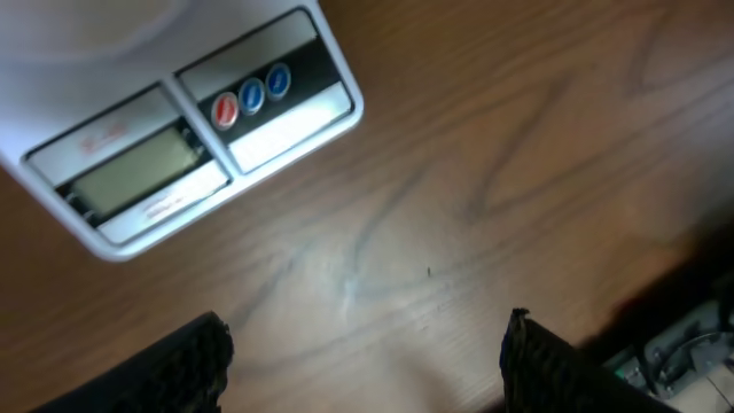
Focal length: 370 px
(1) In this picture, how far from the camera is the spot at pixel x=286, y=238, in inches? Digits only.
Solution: 8.5
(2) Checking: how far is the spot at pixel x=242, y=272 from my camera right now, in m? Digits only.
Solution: 0.216
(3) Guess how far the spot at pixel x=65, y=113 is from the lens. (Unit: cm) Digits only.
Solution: 15.7
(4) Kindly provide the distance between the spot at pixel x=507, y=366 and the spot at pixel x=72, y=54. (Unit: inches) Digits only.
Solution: 7.4
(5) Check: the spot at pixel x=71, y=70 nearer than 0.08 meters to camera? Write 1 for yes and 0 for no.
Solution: 0
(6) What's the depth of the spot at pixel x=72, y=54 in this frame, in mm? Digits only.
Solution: 144
